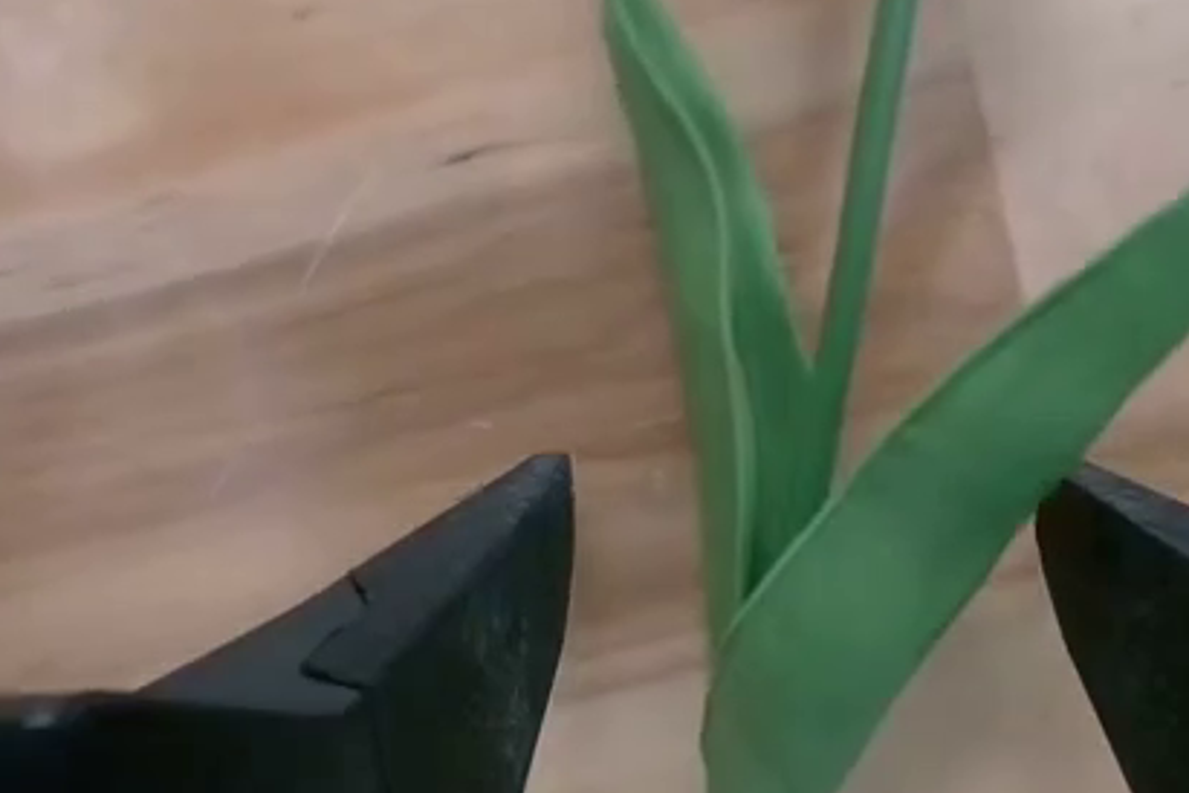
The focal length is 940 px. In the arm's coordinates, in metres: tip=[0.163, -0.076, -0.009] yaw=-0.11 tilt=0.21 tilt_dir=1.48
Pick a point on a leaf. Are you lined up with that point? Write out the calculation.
Leaf: at (851, 606)
Spot straight below the gripper: (823, 489)
Gap right in the picture ≈ 0.001 m
Gap up in the picture ≈ -0.005 m
Picture right, in the arm's axes = (cos(yaw), sin(yaw)) = (cos(-0.11), sin(-0.11)) = (0.994, -0.110)
Picture up, in the arm's axes = (-sin(yaw), cos(yaw)) = (0.110, 0.994)
Move = gap right × picture right + gap up × picture up = 0.001 × (0.994, -0.110) + (-0.005) × (0.110, 0.994) = (0.000, -0.005) m
New position = tip + move = (0.163, -0.076) + (0.000, -0.005) = (0.163, -0.081) m
Length of the move = √(0.000² + (-0.005)²) = 0.005 m
Lined up (within 0.02 m)? 0.005 < 0.02, so yes
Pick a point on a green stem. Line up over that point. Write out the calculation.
Green stem: at (866, 198)
Spot straight below the gripper: (823, 489)
Gap right in the picture ≈ 0.004 m
Gap up in the picture ≈ 0.034 m
Picture right, in the arm's axes = (cos(yaw), sin(yaw)) = (cos(-0.11), sin(-0.11)) = (0.994, -0.110)
Picture up, in the arm's axes = (-sin(yaw), cos(yaw)) = (0.110, 0.994)
Move = gap right × picture right + gap up × picture up = 0.004 × (0.994, -0.110) + 0.034 × (0.110, 0.994) = (0.008, 0.033) m
New position = tip + move = (0.163, -0.076) + (0.008, 0.033) = (0.171, -0.043) m
Length of the move = √(0.008² + 0.033²) = 0.034 m
Lined up before moving (within 0.02 m)? 0.034 ≥ 0.02, so no
